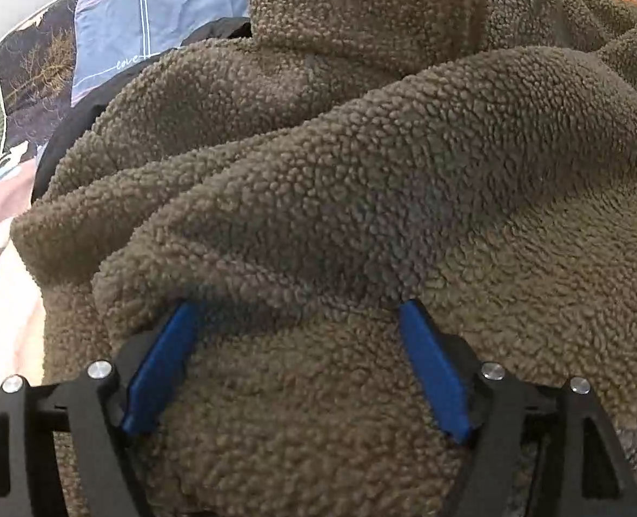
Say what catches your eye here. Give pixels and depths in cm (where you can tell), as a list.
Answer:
- black garment (79, 128)
- large brown fleece jacket (375, 178): 9.9 cm

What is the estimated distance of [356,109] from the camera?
100mm

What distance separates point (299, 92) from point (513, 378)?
5.43 inches

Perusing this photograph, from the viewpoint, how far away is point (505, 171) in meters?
0.107

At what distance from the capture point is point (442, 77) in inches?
3.90

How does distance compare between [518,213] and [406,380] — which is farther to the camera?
[518,213]

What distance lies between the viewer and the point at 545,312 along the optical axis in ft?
0.305

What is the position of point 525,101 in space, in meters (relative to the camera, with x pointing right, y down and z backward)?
(0.078, -0.054, -0.096)

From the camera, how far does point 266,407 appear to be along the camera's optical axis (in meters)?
0.090

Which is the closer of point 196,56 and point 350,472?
point 350,472

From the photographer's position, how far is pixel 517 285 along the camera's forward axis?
0.104 m

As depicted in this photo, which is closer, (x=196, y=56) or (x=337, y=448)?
(x=337, y=448)

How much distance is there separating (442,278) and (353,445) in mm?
64

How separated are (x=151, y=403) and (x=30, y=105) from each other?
1.132 metres

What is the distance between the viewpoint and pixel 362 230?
0.340 feet

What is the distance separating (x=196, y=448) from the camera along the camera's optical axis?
7.5 cm

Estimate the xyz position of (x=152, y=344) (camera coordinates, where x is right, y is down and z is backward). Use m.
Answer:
(-0.045, 0.025, -0.082)
